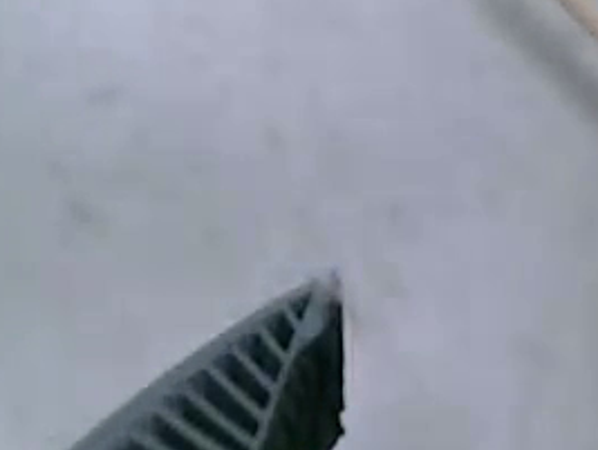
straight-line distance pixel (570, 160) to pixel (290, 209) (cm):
4.8
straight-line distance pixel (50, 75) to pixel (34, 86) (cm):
0.3
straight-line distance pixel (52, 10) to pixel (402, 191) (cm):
6.8
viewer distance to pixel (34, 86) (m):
0.179
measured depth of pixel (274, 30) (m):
0.172
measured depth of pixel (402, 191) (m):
0.172
